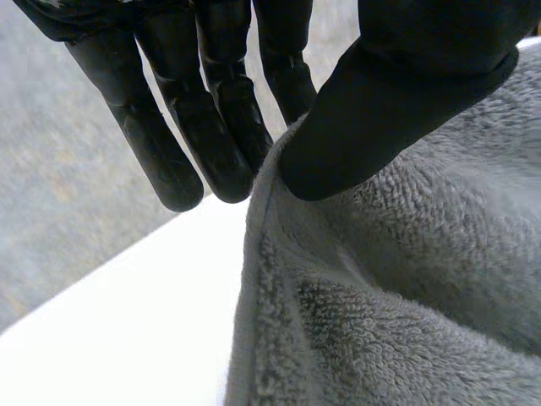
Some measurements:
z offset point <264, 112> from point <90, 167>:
144 mm
